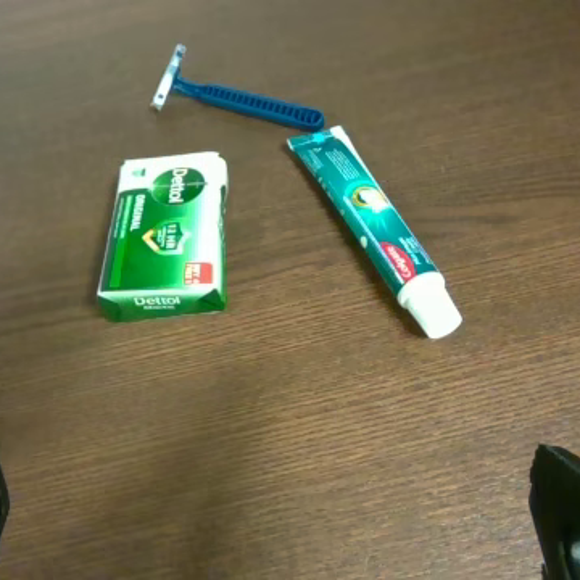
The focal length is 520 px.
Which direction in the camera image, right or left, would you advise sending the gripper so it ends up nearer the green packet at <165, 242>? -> left
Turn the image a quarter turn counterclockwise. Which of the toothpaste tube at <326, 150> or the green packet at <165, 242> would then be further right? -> the green packet
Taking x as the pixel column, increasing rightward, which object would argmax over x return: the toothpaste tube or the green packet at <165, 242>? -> the toothpaste tube
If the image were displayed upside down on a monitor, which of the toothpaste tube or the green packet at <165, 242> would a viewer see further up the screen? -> the green packet
